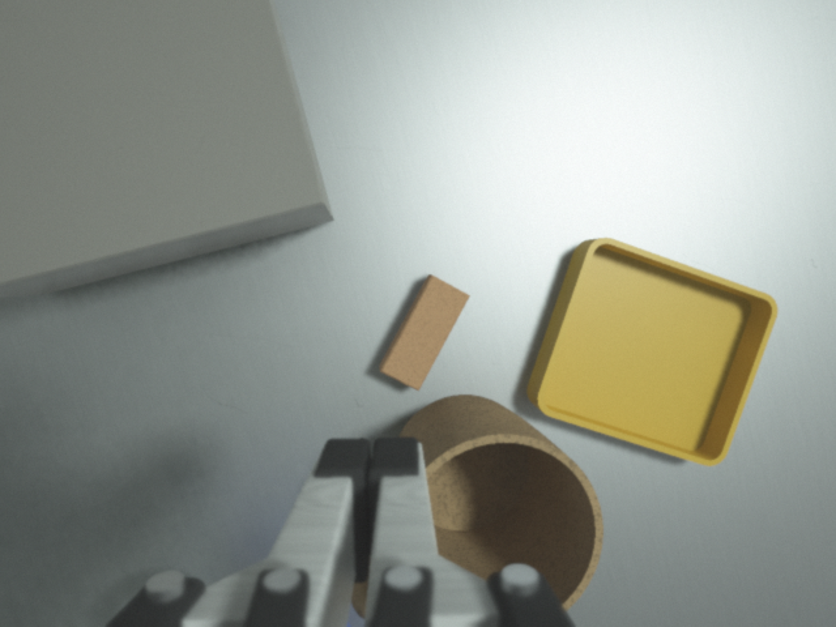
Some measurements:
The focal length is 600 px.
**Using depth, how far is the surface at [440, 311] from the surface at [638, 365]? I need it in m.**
0.106

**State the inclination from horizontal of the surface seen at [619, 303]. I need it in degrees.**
0

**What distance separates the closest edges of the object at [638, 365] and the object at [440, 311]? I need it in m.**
0.045

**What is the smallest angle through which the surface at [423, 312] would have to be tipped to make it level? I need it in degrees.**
1

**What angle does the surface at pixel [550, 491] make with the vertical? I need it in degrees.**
2

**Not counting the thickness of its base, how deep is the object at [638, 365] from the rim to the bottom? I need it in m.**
0.016

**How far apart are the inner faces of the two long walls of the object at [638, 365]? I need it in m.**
0.082

